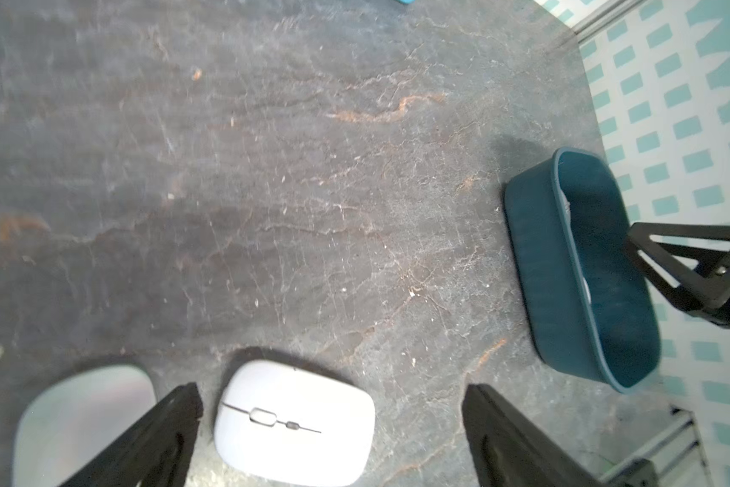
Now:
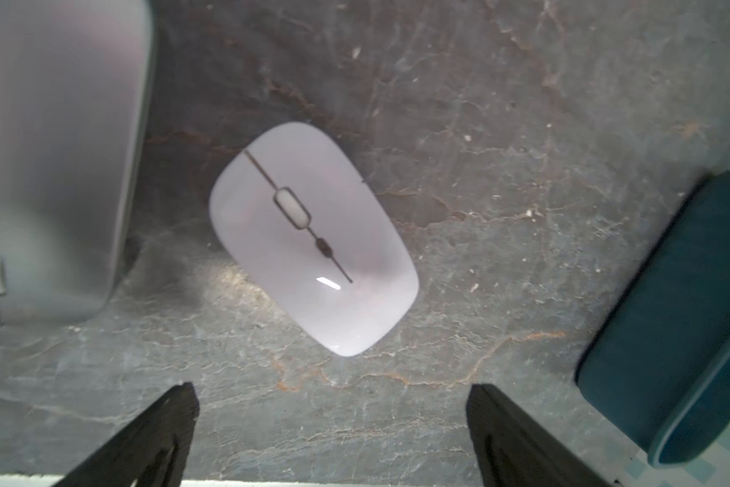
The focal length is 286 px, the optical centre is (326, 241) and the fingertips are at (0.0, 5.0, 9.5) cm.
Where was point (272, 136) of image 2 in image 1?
[233, 384]
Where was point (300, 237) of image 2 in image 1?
[276, 430]
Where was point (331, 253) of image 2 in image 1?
[298, 425]
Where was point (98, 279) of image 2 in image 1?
out of view
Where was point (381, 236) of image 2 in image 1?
[324, 389]
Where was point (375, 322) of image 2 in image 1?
[353, 441]
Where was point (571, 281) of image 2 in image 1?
[476, 305]
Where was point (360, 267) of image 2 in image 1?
[321, 418]
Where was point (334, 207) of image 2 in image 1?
[286, 397]
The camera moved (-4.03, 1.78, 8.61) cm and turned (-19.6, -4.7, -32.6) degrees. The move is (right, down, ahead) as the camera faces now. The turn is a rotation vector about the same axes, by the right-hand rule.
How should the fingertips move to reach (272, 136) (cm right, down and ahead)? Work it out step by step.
Match in image 1: (233, 384)
Lens distortion: small, but non-square pixels can throw off triangulation
Depth: about 10.2 cm
Right of the camera: about -1.9 cm
Down from the camera: about -3.5 cm
From the fingertips = (right, down, depth) - fingertips = (-1.9, -3.5, 10.2) - (0.0, 5.0, 9.5) = (-1.9, -8.5, 0.7) cm
If I closed now, would that point be between the fingertips? no
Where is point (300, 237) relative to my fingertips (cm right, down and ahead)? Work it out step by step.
Match in image 1: (276, 430)
Lens distortion: small, but non-square pixels can throw off triangulation
Depth: about 10.6 cm
Right of the camera = (x - centre x) * depth / focal length = (300 - 326) * 10.6 / 286 = -1.0 cm
Down from the camera = (y - centre y) * depth / focal length = (237 - 241) * 10.6 / 286 = -0.1 cm
From the fingertips = (right, down, depth) - fingertips = (-1.0, -0.1, 10.6) - (0.0, 5.0, 9.5) = (-1.0, -5.1, 1.1) cm
If I closed now, would that point be between the fingertips? no
